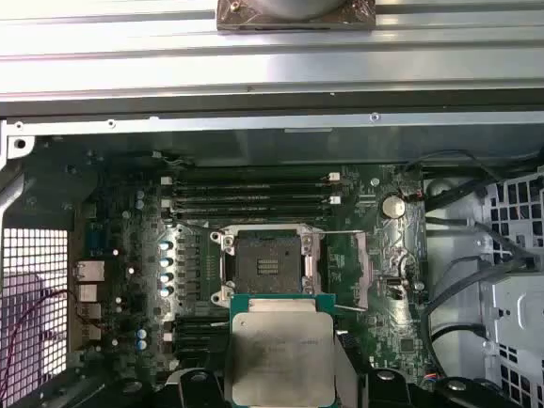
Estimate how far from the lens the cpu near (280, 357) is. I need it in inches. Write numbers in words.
Six inches

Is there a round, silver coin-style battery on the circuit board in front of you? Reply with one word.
Yes

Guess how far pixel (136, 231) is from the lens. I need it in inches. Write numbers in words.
Thirteen inches

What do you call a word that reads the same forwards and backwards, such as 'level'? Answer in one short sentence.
A word like that is called a palindrome.

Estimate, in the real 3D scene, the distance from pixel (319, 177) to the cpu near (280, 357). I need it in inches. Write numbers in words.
Eight inches

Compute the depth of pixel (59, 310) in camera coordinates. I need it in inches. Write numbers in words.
Eleven inches

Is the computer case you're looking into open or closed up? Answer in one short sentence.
The case is open, with its inside exposed.

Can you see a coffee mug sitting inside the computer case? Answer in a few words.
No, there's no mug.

